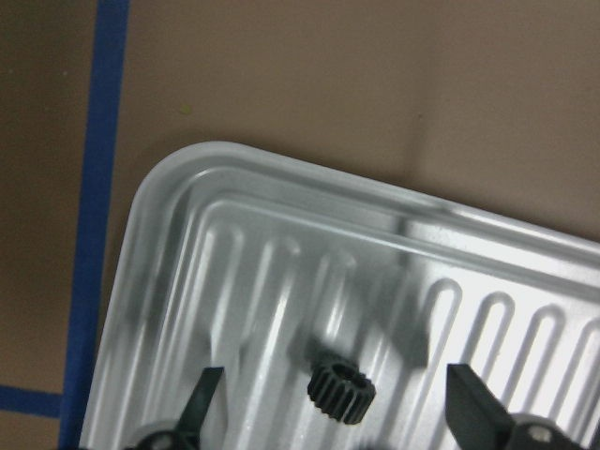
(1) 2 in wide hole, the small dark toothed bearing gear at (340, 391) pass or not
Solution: Yes
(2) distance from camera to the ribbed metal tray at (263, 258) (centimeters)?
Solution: Close to 15.1 cm.
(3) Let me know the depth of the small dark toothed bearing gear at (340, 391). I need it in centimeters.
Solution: Somewhere near 14.0 cm.
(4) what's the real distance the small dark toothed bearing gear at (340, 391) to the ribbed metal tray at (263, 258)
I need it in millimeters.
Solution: 50 mm or so.
